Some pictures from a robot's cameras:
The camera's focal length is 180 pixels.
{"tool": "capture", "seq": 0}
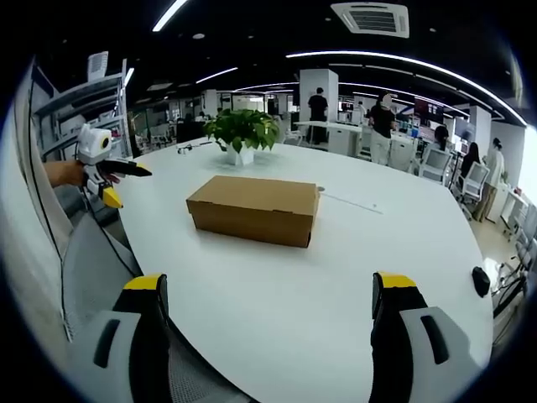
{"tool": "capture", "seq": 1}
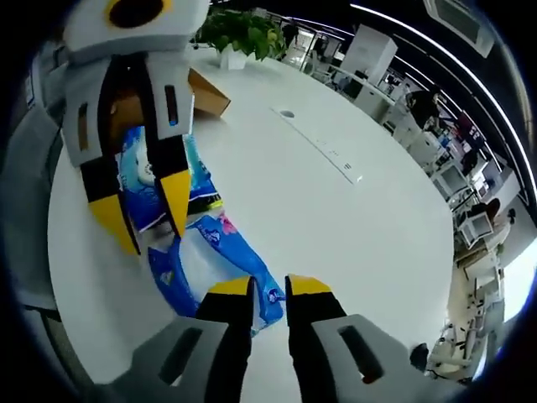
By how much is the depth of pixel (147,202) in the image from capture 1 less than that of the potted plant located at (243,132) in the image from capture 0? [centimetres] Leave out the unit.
62
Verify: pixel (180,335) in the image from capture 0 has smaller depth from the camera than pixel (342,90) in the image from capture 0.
yep
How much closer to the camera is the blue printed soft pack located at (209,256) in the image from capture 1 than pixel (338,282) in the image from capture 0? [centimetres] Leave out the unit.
16
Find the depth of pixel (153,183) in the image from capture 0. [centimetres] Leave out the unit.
75
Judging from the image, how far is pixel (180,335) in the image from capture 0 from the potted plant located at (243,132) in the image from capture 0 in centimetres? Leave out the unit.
79
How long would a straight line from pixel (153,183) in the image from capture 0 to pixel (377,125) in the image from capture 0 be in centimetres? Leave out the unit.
281
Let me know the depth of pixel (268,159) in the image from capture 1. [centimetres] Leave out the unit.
31
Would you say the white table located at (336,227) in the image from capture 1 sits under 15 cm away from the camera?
nope
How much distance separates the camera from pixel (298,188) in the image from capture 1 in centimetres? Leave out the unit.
29
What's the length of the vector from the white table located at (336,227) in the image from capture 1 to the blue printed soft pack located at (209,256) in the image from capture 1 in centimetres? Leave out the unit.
20
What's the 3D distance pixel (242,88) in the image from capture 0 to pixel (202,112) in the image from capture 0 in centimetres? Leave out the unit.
169
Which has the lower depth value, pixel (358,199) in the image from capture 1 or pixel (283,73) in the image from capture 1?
pixel (358,199) in the image from capture 1
